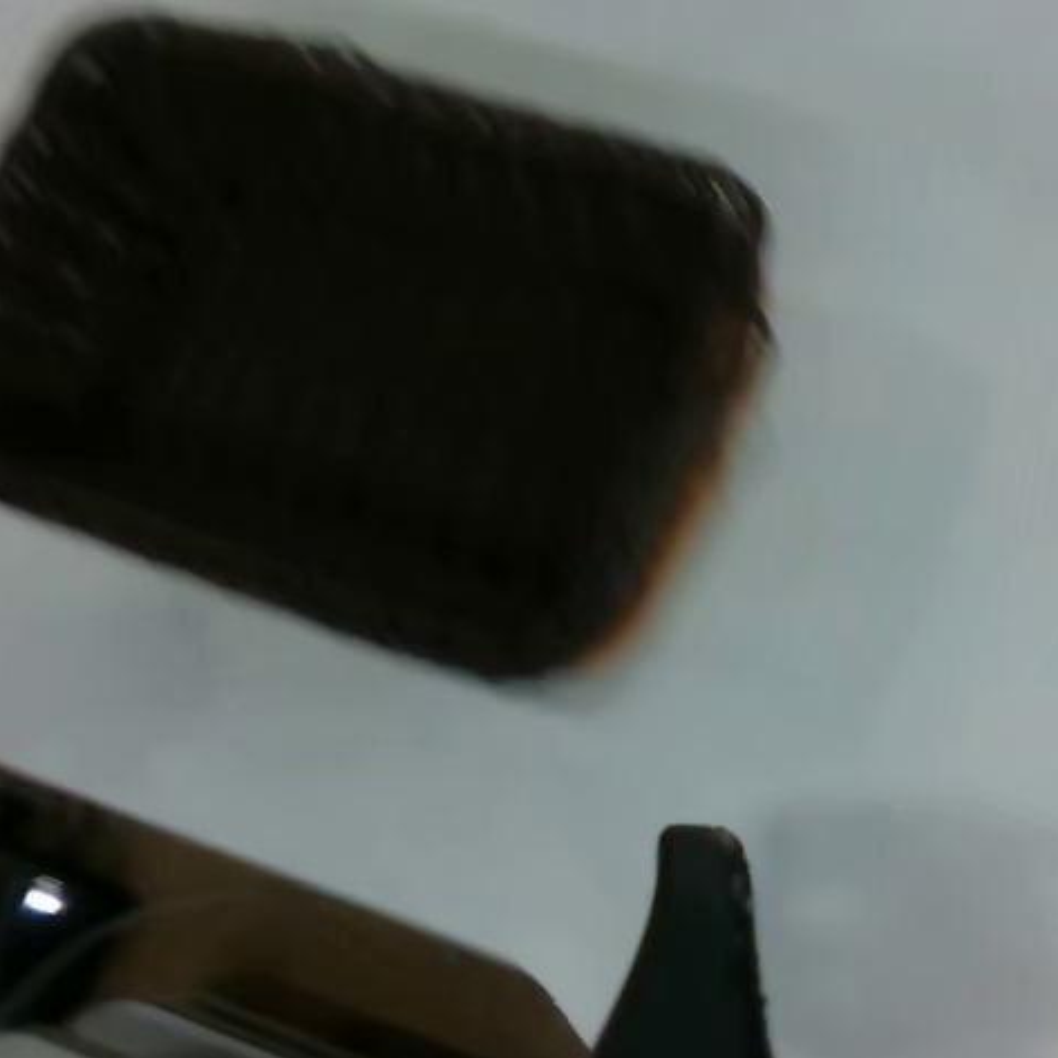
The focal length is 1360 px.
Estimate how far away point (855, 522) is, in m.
0.581
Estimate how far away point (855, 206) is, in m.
0.603
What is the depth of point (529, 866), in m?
0.575
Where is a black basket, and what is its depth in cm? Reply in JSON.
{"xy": [343, 338], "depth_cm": 60.6}
